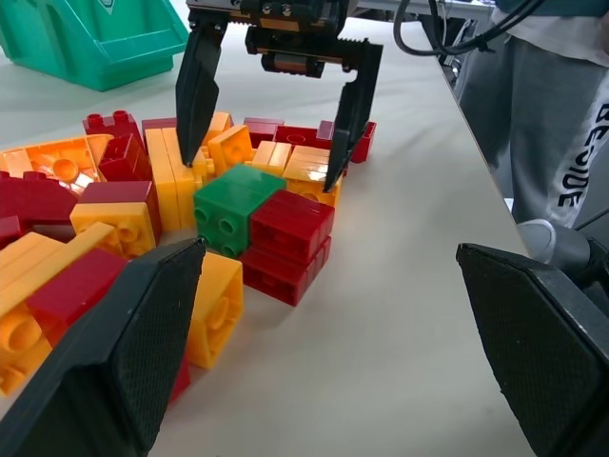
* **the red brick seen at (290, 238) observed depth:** 0.16 m
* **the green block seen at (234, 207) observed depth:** 0.17 m
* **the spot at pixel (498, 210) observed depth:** 0.25 m
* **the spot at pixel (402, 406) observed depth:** 0.14 m
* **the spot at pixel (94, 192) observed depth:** 0.17 m
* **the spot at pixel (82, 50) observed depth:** 0.34 m
